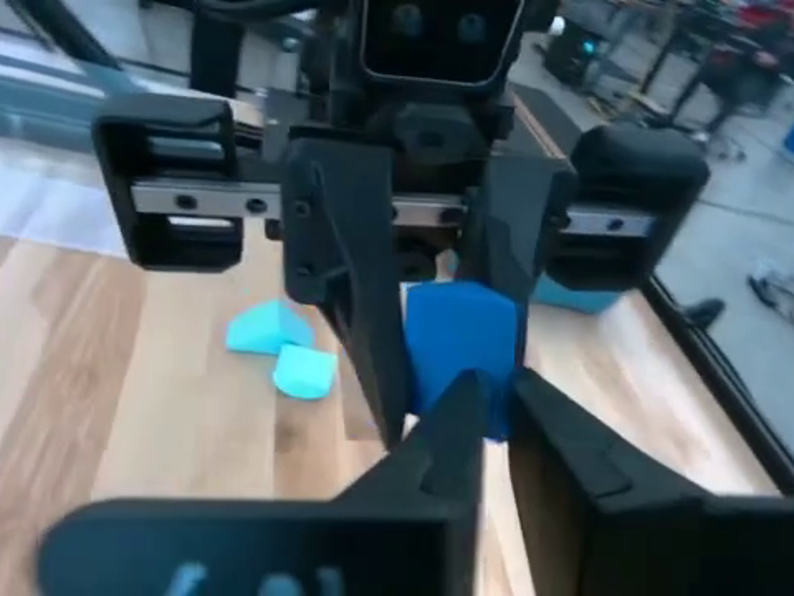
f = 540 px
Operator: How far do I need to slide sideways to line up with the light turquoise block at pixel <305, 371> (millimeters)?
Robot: left by 100 mm
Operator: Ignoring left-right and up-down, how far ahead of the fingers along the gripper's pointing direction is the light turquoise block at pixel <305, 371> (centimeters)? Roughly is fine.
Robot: roughly 21 cm
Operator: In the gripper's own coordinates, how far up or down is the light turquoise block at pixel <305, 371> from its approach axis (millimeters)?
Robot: down by 108 mm
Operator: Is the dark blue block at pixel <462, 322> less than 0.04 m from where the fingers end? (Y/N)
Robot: Y
